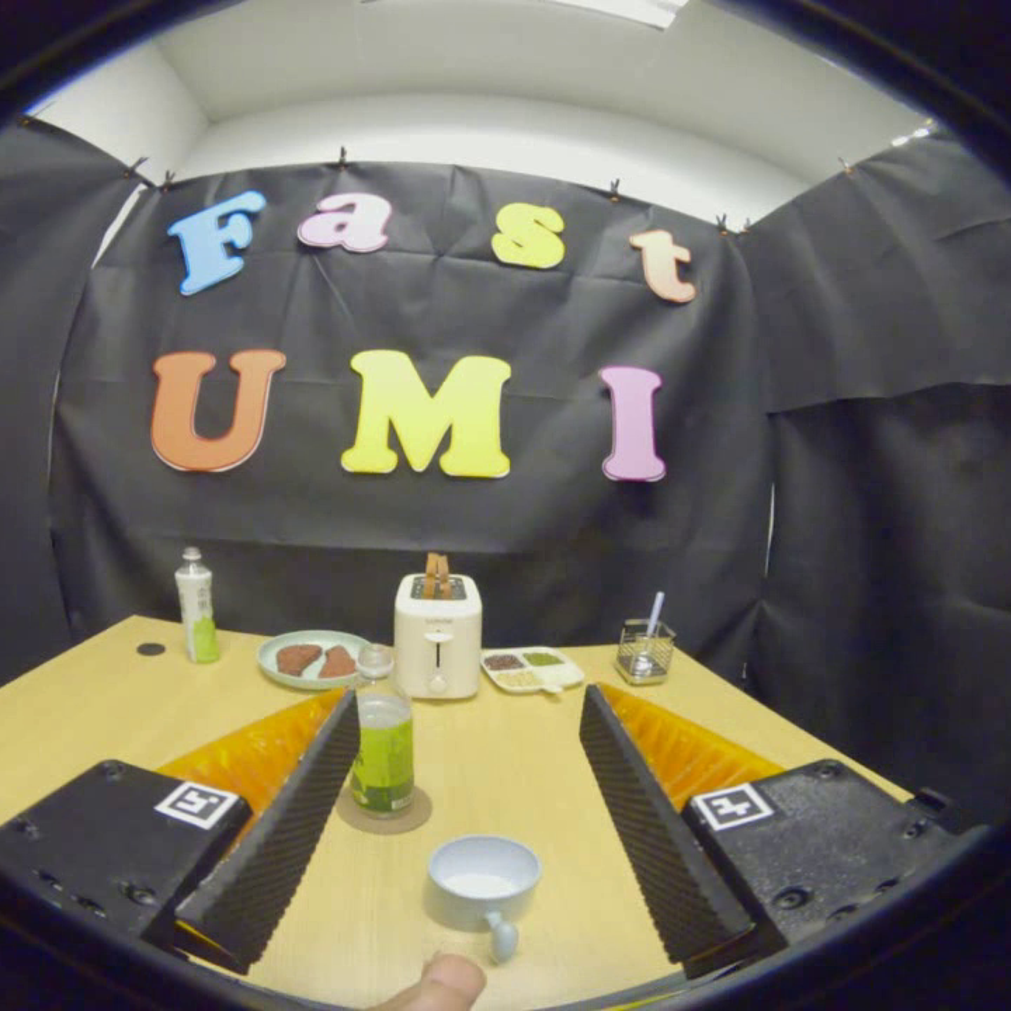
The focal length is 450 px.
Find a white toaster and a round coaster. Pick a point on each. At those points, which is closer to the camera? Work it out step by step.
White toaster: at (438, 626), depth ≈ 59.3 cm
Round coaster: at (382, 826), depth ≈ 31.7 cm
Compare the depths: 31.7 < 59.3
Closer to the camera: round coaster
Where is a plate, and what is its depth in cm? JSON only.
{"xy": [319, 636], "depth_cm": 79.2}
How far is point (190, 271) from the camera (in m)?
0.778
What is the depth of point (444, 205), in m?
0.892
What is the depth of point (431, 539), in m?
0.914
